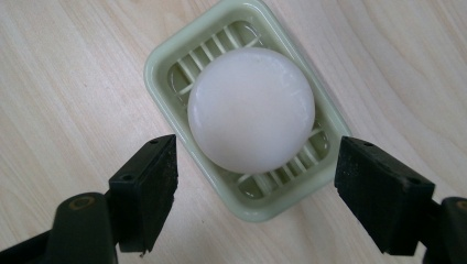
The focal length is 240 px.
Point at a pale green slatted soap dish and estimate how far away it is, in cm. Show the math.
Location: (239, 24)
Opposite edges: (190, 24), (307, 194)
Size in the image = √((307 - 190)² + (194 - 24)²) = 206 px
Physical size ≈ 11.8 cm
Distance from the camera = focal length × physical size / size in the image = 240 × 11.8 / 206 = 13.7 cm
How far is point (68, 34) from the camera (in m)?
0.172
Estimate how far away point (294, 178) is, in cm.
15.0
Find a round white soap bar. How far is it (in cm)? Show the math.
Location: (251, 102)
Opposite edges: (188, 110), (314, 110)
Size in the image = 314 - 188 = 126 px
Physical size ≈ 6.2 cm
Distance from the camera = focal length × physical size / size in the image = 240 × 6.2 / 126 = 11.8 cm
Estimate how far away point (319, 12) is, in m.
0.160
